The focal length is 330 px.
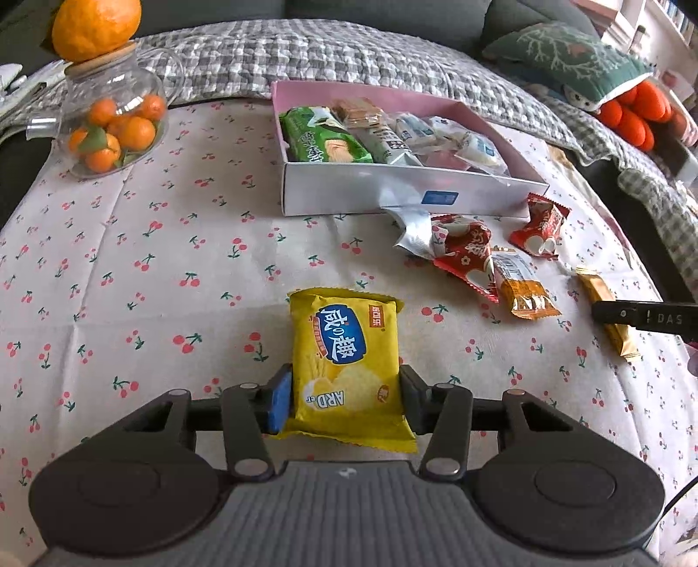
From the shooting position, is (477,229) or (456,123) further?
(456,123)

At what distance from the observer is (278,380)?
118 millimetres

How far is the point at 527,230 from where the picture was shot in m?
0.249

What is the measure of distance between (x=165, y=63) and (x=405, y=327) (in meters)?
0.422

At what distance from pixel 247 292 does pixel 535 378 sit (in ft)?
0.617

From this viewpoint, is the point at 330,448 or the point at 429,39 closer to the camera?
the point at 330,448

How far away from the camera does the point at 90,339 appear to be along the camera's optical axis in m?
0.152

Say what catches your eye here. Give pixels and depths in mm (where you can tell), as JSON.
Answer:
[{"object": "pink-and-white box", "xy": [392, 196], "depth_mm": 232}, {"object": "yellow cracker packet", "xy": [344, 349], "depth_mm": 141}, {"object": "orange-white packet", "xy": [523, 287], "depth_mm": 201}, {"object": "large orange", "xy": [96, 26]}]

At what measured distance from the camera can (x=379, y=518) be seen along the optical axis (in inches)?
1.81

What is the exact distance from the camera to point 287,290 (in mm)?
193

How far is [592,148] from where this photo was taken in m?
0.455

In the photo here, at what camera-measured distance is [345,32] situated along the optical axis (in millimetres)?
514

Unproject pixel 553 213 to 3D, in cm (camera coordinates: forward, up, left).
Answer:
(24.3, 7.5, -18.8)

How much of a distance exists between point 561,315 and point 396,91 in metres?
0.306

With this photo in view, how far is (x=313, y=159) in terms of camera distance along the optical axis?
0.712 ft

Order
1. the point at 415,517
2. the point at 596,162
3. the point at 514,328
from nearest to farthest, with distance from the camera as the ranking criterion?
the point at 415,517, the point at 514,328, the point at 596,162

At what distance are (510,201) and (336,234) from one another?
0.543ft

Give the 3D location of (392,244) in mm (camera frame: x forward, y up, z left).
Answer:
(227, 36, -34)
